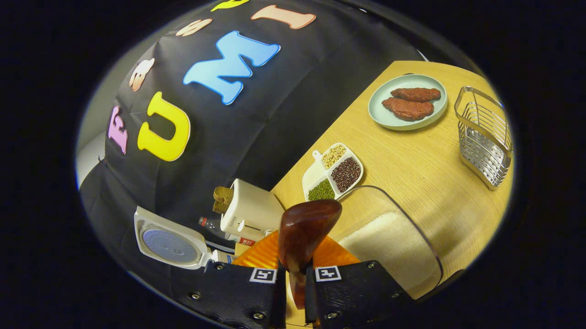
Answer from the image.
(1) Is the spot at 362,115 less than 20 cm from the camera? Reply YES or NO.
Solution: NO
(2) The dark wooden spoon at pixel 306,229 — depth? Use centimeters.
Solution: 6.7 cm
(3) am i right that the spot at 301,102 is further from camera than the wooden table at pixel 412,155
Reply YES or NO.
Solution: YES
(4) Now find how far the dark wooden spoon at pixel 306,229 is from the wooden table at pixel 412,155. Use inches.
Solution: 9.2 in
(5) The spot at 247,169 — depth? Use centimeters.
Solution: 59.6 cm
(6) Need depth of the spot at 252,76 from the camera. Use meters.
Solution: 0.427 m
